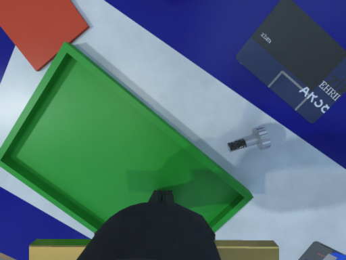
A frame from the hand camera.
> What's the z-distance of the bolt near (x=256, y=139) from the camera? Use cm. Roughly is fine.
Its depth is about 14 centimetres.
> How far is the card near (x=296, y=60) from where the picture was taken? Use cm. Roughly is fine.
Its depth is about 14 centimetres.
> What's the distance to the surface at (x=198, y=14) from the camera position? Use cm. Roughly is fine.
Roughly 14 centimetres from the viewpoint.
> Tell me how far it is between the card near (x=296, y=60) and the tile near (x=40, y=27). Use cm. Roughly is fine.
Looks like 20 centimetres.
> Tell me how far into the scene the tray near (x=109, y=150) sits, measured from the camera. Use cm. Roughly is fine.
It's 16 centimetres away.
